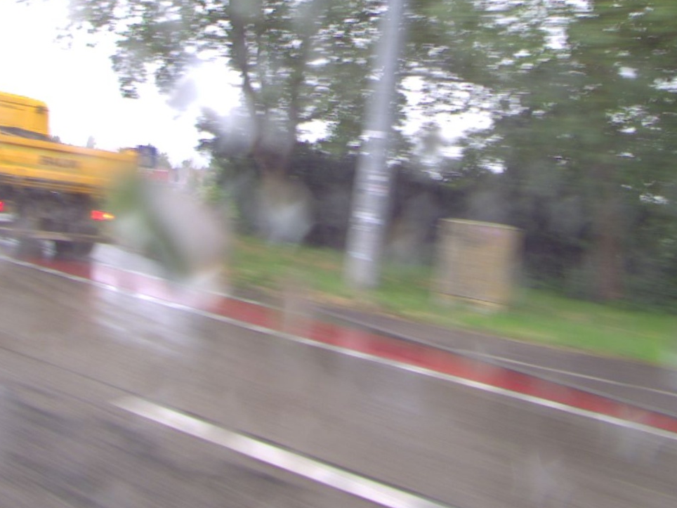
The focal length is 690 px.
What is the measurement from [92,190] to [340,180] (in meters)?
10.6

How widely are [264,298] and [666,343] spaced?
6410mm

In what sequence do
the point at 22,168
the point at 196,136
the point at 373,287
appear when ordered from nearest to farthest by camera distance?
the point at 22,168 → the point at 373,287 → the point at 196,136

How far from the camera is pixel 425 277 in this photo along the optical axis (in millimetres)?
15280

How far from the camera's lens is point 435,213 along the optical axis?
20821mm

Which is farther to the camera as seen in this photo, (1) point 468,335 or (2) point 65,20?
(2) point 65,20

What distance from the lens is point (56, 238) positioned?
1170 cm

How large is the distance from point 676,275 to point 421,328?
36.4ft

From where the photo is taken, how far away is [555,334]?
10.2 meters

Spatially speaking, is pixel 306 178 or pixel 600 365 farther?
pixel 306 178

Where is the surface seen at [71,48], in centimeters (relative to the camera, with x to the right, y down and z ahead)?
(-972, -721, 2508)

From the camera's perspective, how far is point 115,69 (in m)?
20.5

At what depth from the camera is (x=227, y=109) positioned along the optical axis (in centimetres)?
2577

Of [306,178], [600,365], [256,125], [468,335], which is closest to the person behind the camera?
[600,365]

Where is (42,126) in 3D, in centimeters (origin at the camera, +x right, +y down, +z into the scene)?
(-672, -280, 1574)

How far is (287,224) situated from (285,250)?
887cm

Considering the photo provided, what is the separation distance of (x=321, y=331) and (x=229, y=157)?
1577 centimetres

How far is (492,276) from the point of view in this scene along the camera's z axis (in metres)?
11.4

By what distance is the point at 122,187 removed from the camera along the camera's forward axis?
1206 centimetres

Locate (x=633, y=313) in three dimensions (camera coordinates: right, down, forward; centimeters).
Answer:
(572, 111, 1343)

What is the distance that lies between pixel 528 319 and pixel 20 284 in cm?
759

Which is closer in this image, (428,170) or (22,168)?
(22,168)

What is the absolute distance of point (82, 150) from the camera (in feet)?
37.9
